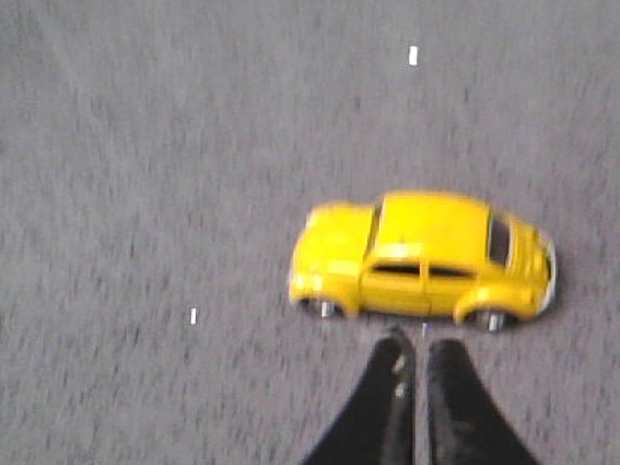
i need the depth for the yellow beetle
Give it in millimeters. Number only.
=> 280
What is the real-world size of the yellow beetle at its longest in millimeters? Number only.
=> 108
Width across the yellow beetle, please. Give it in millimeters. Number only.
=> 50
